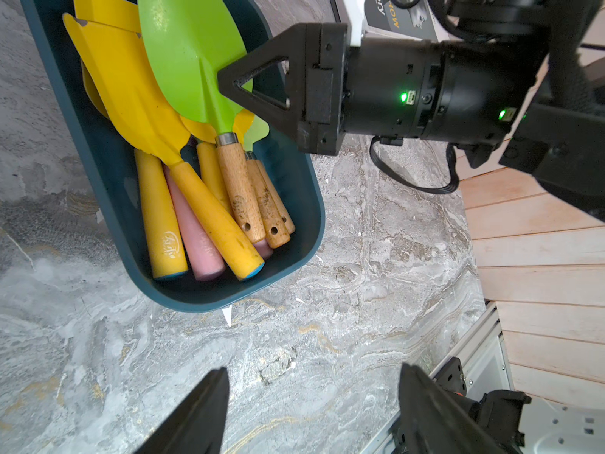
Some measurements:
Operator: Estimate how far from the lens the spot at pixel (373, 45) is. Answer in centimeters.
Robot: roughly 15.1 cm
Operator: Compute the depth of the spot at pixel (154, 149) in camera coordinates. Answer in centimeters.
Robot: roughly 19.7 cm
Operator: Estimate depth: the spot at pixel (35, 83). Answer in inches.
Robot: roughly 7.7 in
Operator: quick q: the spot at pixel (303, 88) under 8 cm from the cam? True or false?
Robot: false
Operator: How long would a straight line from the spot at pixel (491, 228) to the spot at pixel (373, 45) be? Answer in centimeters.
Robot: roughly 56.9 cm
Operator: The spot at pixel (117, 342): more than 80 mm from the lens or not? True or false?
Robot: true
